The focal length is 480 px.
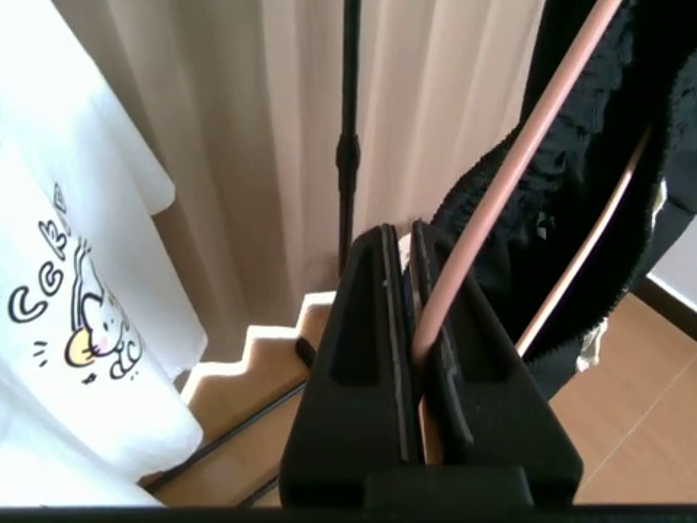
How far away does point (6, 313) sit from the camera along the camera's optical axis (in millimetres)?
422

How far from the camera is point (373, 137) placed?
1098mm

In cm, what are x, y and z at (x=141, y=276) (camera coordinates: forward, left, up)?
(72.1, 30.9, -2.2)

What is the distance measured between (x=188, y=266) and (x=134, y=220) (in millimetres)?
248

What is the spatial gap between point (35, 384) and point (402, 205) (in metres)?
1.056

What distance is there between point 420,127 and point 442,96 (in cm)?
8.8

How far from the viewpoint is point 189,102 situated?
0.789 metres

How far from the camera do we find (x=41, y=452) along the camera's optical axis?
15.56 inches

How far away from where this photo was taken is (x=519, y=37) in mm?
1148

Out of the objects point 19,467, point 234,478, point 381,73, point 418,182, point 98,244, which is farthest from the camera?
point 418,182

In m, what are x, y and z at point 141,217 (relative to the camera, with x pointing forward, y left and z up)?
(0.687, 0.294, 0.064)

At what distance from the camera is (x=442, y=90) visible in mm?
1123

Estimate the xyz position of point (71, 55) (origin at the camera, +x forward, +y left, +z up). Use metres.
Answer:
(0.512, 0.294, 0.220)

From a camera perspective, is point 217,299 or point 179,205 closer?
point 179,205

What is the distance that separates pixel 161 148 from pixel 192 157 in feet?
0.393

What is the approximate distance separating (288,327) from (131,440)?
2.396 feet

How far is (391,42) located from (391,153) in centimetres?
30.0

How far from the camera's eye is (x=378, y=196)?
50.59 inches

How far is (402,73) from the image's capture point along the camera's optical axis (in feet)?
3.285

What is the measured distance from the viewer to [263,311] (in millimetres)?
1329

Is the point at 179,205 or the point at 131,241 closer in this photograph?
the point at 131,241

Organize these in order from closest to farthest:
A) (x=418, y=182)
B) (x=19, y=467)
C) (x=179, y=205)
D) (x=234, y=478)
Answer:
1. (x=19, y=467)
2. (x=179, y=205)
3. (x=234, y=478)
4. (x=418, y=182)

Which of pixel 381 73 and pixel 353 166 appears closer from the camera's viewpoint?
pixel 353 166
